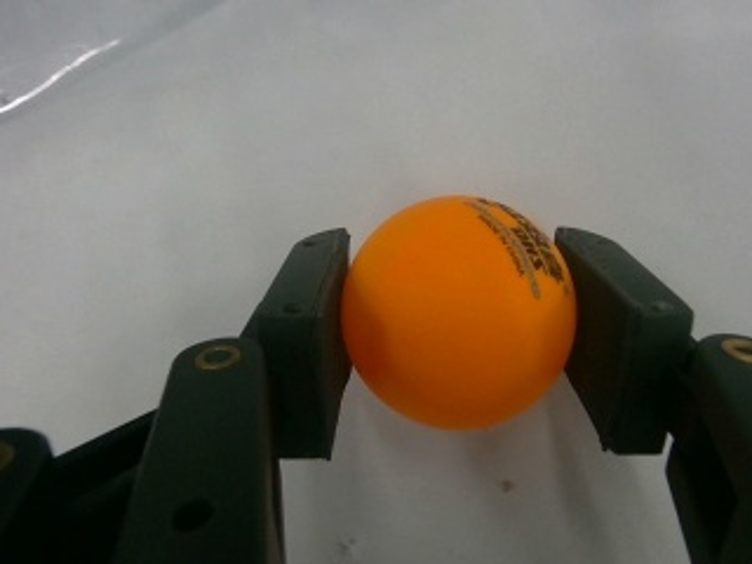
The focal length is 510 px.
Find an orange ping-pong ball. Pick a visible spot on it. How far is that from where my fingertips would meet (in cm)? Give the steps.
Where the fingertips would meet: at (455, 311), depth ≈ 11.2 cm
Orange ping-pong ball: at (454, 313), depth ≈ 8.1 cm
Ahead = object depth - fingertip depth = 8.1 - 11.2 = -3.1 cm
Right of the fingertips ≈ -0.3 cm
Down from the fingertips ≈ -0.1 cm
Total distance = √(ahead² + right² + down²) = √((-3.1)² + (-0.3)² + (-0.1)²) = 3.1 cm
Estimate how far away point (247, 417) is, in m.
0.061
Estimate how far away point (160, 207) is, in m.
0.128
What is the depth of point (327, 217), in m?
0.122
